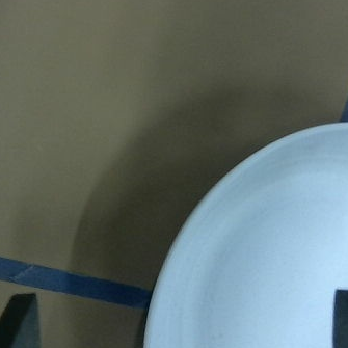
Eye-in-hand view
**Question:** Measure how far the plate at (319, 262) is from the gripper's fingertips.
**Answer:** Approx. 0.149 m

